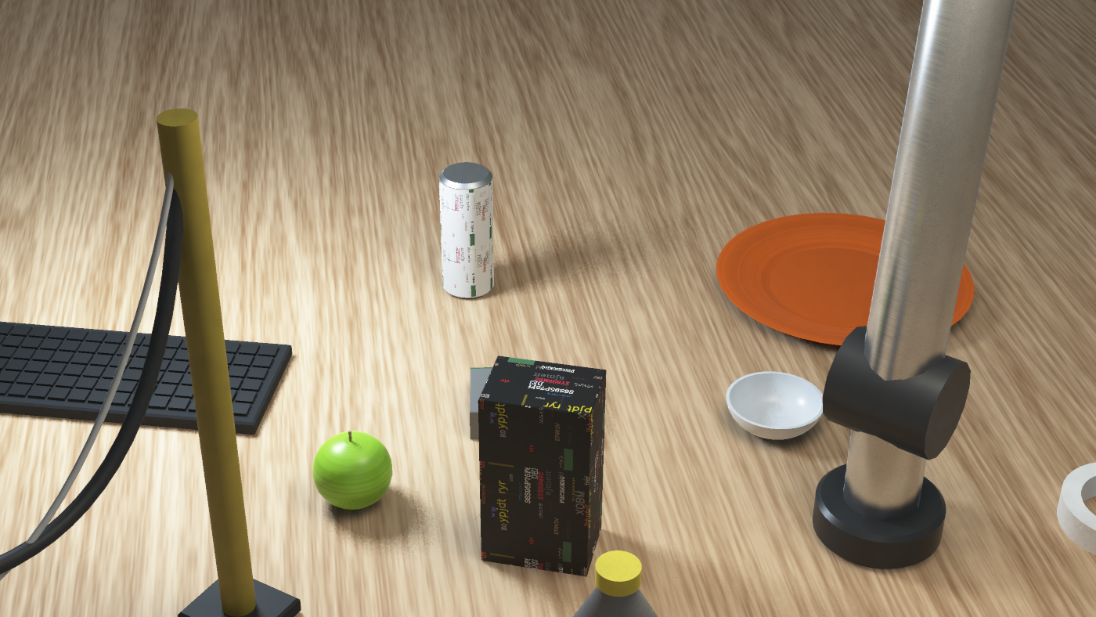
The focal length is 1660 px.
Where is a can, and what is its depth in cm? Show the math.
Position in the image: (466, 230)
Edge pixels: (465, 162), (467, 298)
Size in the image = sqrt((467 - 465)^2 + (298 - 162)^2) = 136 px
Actual size: about 14.0 cm
Distance from the camera = focal length * actual size / size in the image = 1660 * 14.0 / 136 = 170.9 cm
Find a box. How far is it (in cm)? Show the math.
Position in the image: (541, 464)
Edge pixels: (536, 569), (543, 362)
Size in the image = sqrt((543 - 536)^2 + (569 - 362)^2) = 207 px
Actual size: about 17.3 cm
Distance from the camera = focal length * actual size / size in the image = 1660 * 17.3 / 207 = 138.7 cm
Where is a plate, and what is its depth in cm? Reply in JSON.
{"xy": [811, 274], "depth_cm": 173.0}
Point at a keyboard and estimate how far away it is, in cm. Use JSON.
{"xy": [91, 360], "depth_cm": 157.2}
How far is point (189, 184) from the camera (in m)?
1.07
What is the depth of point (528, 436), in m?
1.28
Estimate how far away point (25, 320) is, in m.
1.66
